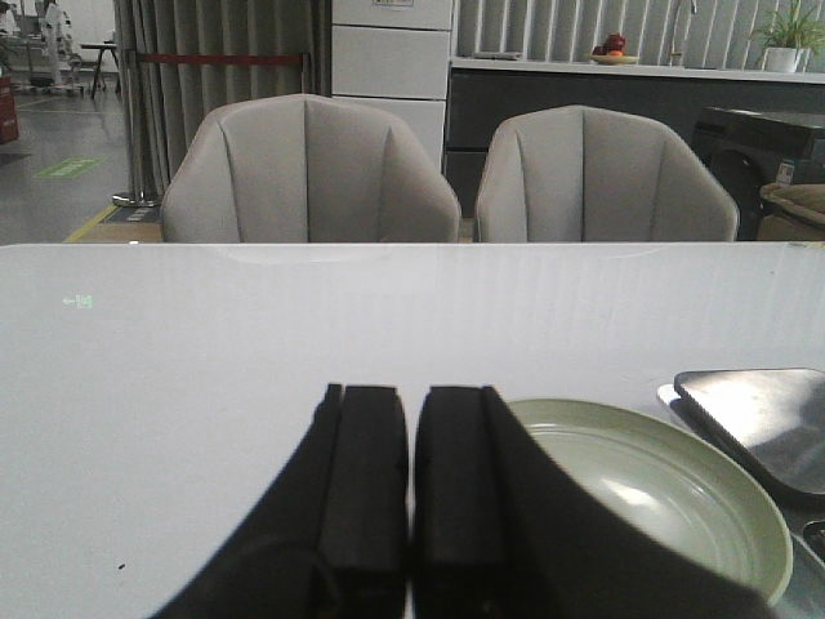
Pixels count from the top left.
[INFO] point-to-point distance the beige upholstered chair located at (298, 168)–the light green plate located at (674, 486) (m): 0.918
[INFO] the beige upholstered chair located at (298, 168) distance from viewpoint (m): 1.169
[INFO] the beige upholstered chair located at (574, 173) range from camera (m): 1.256
